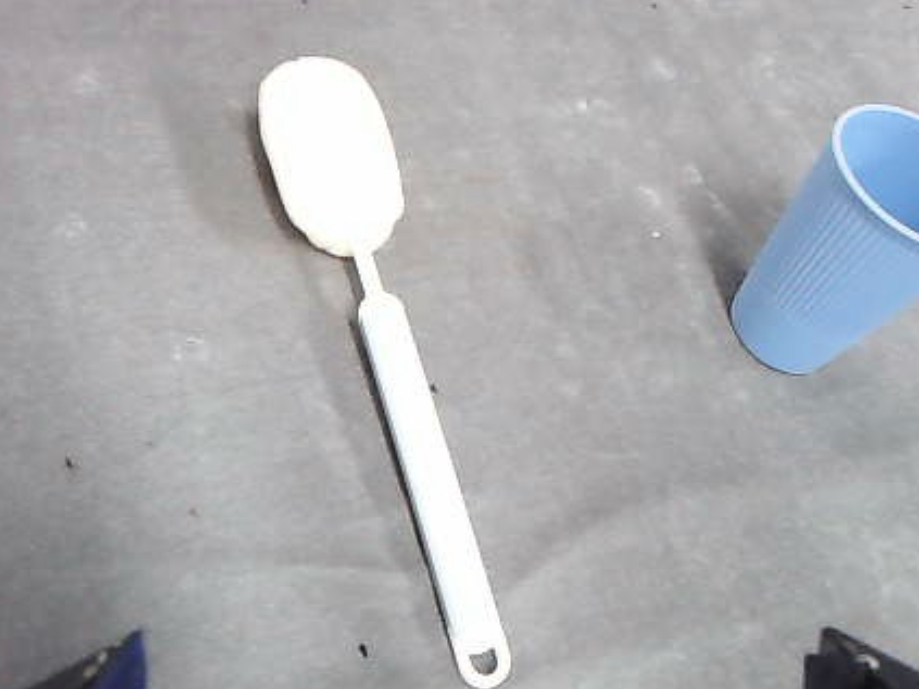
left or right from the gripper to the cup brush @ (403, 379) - Left.
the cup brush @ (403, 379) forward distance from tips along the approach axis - 26.1 cm.
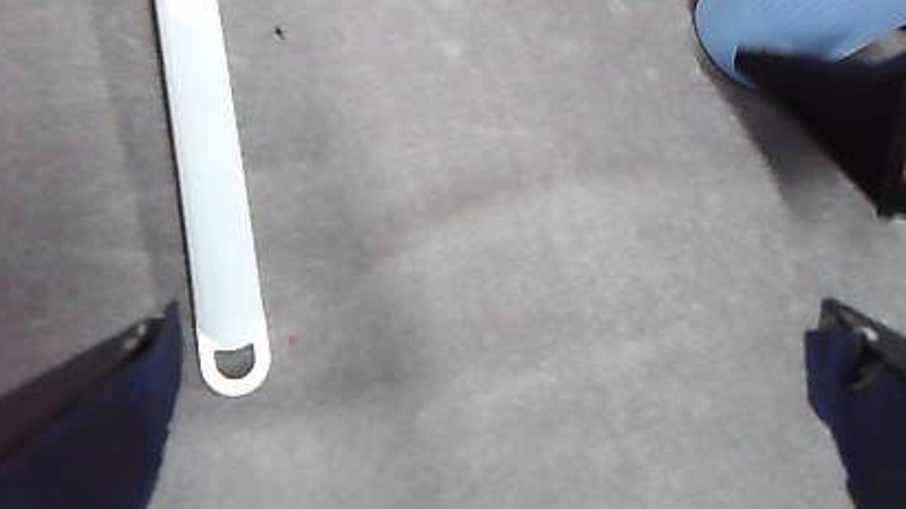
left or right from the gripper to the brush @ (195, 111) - Left.
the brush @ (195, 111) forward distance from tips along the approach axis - 16.7 cm.
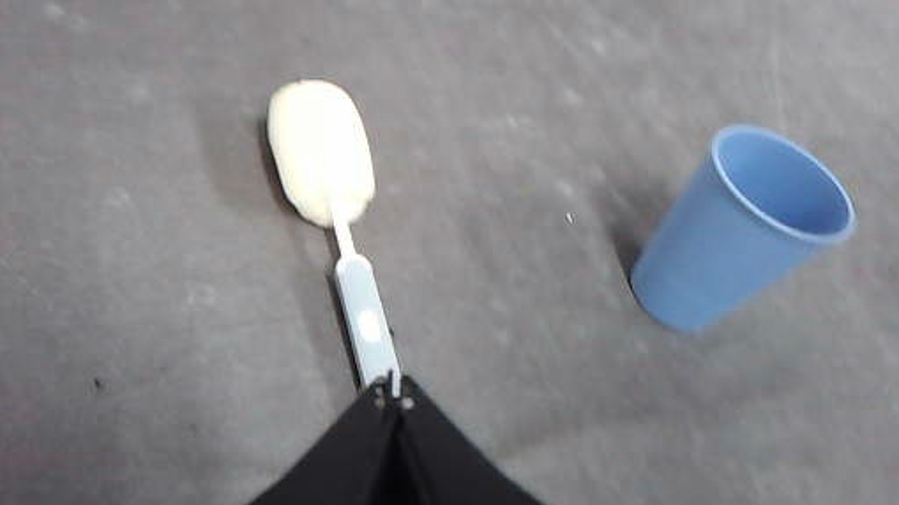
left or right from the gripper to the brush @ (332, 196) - Left.
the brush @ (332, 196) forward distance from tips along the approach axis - 29.2 cm.
